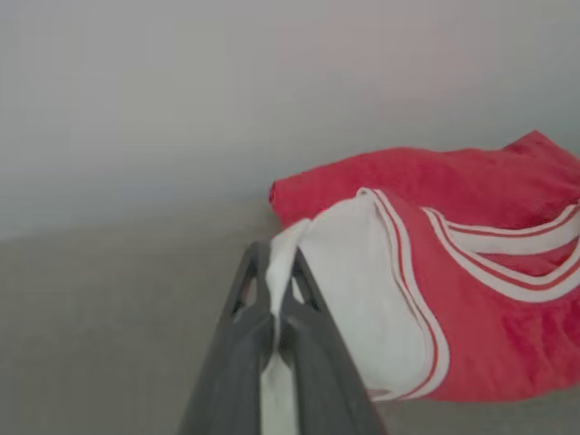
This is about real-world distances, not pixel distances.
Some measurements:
Query: Distance, point x=143, y=288 to point x=330, y=36?
Result: Point x=143, y=288 and point x=330, y=36 sit about 26.9 cm from each other.
Query: Range to point x=79, y=271?
Result: The distance from the camera to point x=79, y=271 comes out to 27.1 cm.
Query: How far would I have to move to get from point x=99, y=253 to point x=129, y=231 in a straight line?
Result: The distance of point x=99, y=253 from point x=129, y=231 is about 2.6 cm.
